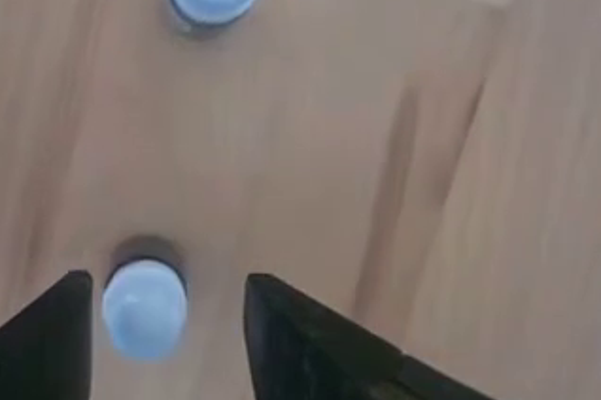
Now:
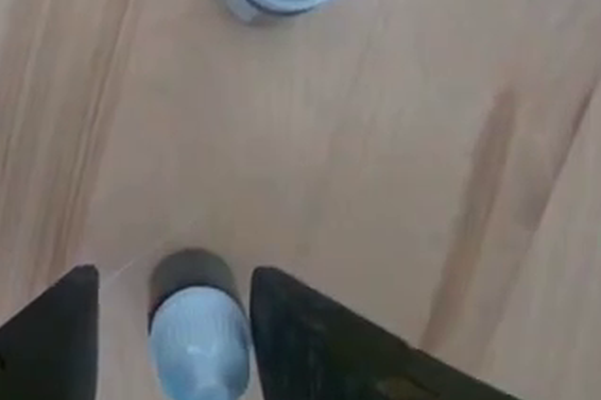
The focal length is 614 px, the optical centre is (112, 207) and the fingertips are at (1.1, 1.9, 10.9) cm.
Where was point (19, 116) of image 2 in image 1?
[1, 123]
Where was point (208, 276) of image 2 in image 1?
[156, 254]
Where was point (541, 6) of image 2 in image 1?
[430, 19]
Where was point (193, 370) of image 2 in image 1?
[133, 318]
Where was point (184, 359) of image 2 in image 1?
[125, 309]
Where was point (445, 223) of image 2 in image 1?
[365, 206]
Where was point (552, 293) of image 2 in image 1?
[460, 268]
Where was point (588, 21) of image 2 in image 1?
[470, 32]
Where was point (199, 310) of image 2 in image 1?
[147, 279]
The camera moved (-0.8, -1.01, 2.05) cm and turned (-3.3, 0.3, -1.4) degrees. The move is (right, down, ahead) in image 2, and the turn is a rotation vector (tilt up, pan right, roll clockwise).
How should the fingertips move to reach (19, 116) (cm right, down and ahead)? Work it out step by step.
Same point in image 1: (1, 123)
Lens distortion: small
With the camera's turn undone = (1, 123) rotated by (3.3, -0.3, 1.4) degrees = (-1, 84)
Disparity in y = 84 − 116 = -32 px
Pixels from centre = 84 − 207 = -123 px
Depth = (focal length × move down − pixels from centre × move ahead) / disparity = (614 × (-1.01) − (-123) × 2.05) / (-32) = (-620.14 − (-252.15)) / (-32) = -367.99 / (-32) = 11.5 cm
Right of the camera = (x − centre x) × depth / focal length = (19 − 112) × 11.5 / 614 = -1.7 cm
Down from the camera = (y − centre y) × depth / focal length = (116 − 207) × 11.5 / 614 = -1.7 cm
Offset = (right, down, depth) − fingertips = (-1.7, -1.7, 11.5) − (1.1, 1.9, 10.9) = (-2.8, -3.6, 0.6) cm
If I closed now, would that point be between the fingertips? no
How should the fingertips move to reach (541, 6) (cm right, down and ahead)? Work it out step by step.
Same point in image 1: (430, 19)
Lens distortion: small
With the camera's turn undone = (430, 19) rotated by (3.3, -0.3, 1.4) degrees = (437, -12)
Disparity in x = 437 − 541 = -104 px
Pixels from centre = 437 − 112 = 325 px
Depth = (focal length × move right − pixels from centre × move ahead) / disparity = (614 × (-0.8) − 325 × 2.05) / (-104) = (-491.2 − 666.25) / (-104) = -1157.45 / (-104) = 11.1 cm
Right of the camera = (x − centre x) × depth / focal length = (541 − 112) × 11.1 / 614 = 7.8 cm
Down from the camera = (y − centre y) × depth / focal length = (6 − 207) × 11.1 / 614 = -3.6 cm
Offset = (right, down, depth) − fingertips = (7.8, -3.6, 11.1) − (1.1, 1.9, 10.9) = (6.7, -5.5, 0.2) cm
If I closed now, would that point be between the fingertips? no
